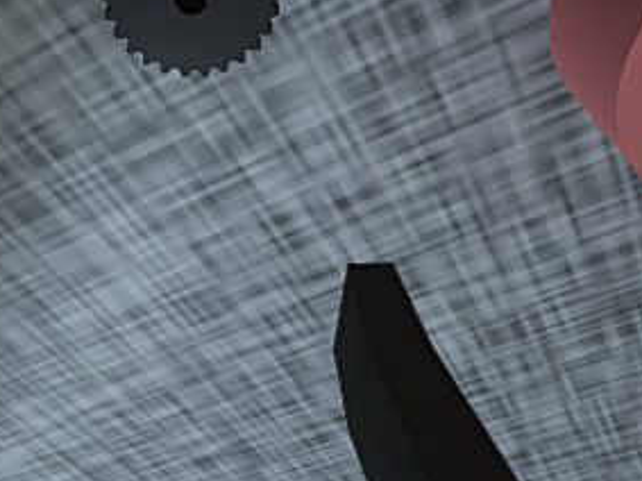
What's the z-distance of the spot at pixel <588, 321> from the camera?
Roughly 36 centimeters.
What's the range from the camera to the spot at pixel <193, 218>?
Roughly 28 centimeters.
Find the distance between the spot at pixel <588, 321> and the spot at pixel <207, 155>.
Roughly 21 centimeters.
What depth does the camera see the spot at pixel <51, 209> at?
Roughly 27 centimeters.
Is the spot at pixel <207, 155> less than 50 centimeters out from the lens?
Yes.
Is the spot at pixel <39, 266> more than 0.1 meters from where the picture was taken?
Yes.
